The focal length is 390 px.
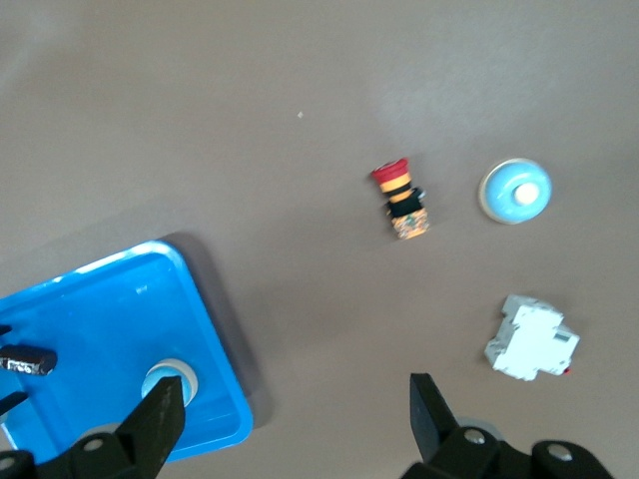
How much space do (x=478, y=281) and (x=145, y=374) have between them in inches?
16.57

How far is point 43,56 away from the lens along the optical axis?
0.43m

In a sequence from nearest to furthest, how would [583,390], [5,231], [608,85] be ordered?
1. [608,85]
2. [583,390]
3. [5,231]

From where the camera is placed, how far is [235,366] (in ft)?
1.55

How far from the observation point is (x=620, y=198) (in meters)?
0.38

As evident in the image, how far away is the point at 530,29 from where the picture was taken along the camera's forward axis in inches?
14.33

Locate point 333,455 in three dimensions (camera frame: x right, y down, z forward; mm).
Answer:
(15, 270, 483)

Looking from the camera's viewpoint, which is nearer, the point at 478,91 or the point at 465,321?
the point at 478,91

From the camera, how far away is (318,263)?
1.429 ft

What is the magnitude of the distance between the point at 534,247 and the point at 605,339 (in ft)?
0.43

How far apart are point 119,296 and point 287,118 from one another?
29.6 centimetres

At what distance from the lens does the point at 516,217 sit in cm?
37.1

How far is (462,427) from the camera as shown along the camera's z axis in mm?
111

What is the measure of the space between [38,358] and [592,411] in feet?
2.14

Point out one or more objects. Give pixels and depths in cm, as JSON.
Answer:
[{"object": "button", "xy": [401, 200], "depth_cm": 38.5}]

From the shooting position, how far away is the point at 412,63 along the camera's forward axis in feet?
1.25

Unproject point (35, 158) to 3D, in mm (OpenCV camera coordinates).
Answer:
(-337, -98, 450)

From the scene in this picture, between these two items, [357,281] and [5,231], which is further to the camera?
[5,231]
